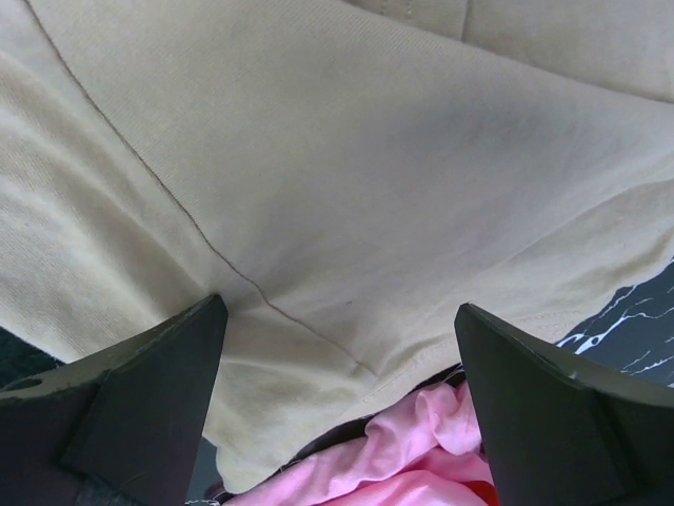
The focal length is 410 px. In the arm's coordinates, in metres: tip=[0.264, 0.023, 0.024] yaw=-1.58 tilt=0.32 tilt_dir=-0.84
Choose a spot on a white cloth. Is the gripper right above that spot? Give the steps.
White cloth: pixel (333, 166)
Spot straight below the gripper: (331, 296)
Gap right in the picture: about 0.003 m
Gap up in the picture: about 0.052 m
Picture right, in the arm's axes = (cos(yaw), sin(yaw)) = (cos(-1.58), sin(-1.58)) = (-0.009, -1.000)
Picture up, in the arm's axes = (-sin(yaw), cos(yaw)) = (1.000, -0.009)
Move = gap right * picture right + gap up * picture up = 0.003 * (-0.009, -1.000) + 0.052 * (1.000, -0.009) = (0.052, -0.003) m
Target = tip + move = (0.264, 0.023) + (0.052, -0.003) = (0.316, 0.020) m
Distance to move = sqrt(0.052^2 + (-0.003)^2) = 0.052 m
Lined up (within 0.02 m)? 0.052 >= 0.02, so no
